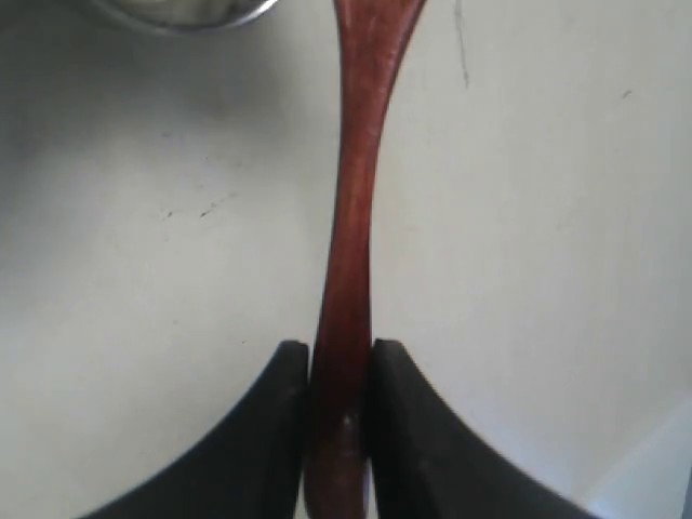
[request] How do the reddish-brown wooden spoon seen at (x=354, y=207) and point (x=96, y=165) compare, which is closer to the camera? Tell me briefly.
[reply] The reddish-brown wooden spoon seen at (x=354, y=207), it seems.
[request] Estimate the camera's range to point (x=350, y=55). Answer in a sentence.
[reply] That's 4.1 in.
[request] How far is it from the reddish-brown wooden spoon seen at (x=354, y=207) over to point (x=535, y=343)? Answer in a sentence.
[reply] They're about 13.2 in apart.
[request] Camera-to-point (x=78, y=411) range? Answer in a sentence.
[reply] It's roughly 9.0 in from the lens.
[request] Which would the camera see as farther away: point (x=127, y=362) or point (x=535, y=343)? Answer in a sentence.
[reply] Point (x=535, y=343) is further.
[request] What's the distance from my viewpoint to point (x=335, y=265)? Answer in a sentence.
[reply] It's 4.2 in away.
